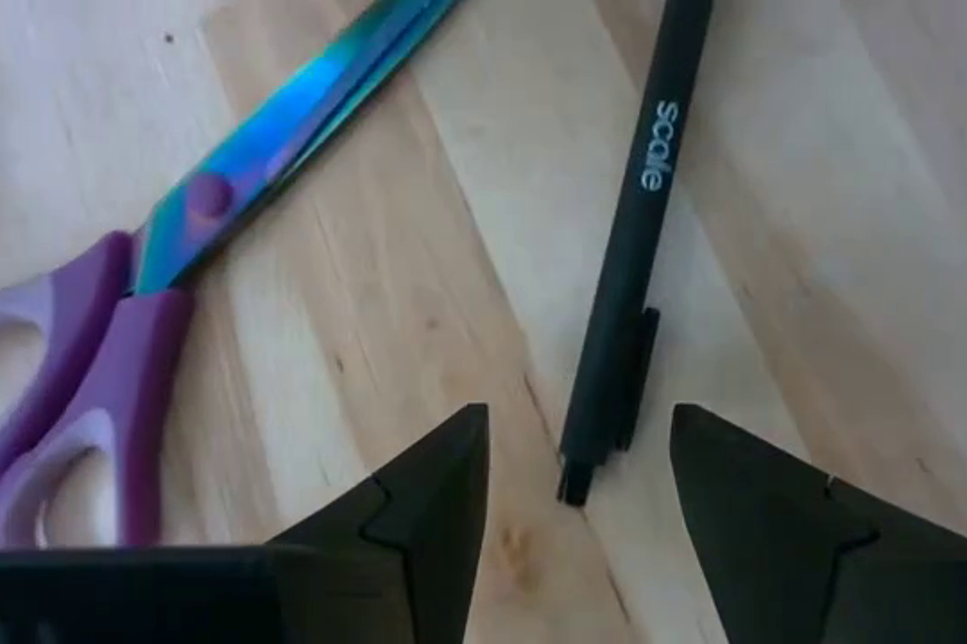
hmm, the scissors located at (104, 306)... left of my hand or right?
Left.
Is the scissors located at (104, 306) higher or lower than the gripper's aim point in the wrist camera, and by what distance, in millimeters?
16 millimeters up.
